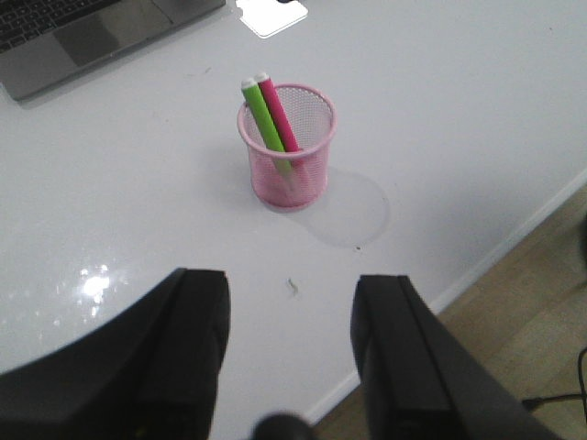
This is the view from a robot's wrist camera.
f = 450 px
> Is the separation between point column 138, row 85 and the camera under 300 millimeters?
Nope.
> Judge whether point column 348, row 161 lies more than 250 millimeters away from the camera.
Yep.
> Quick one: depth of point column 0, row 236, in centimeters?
44.4 centimeters.
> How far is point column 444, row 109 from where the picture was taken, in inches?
20.7 inches.
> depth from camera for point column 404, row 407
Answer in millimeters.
72 millimeters.
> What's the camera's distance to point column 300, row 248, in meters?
0.435 meters.
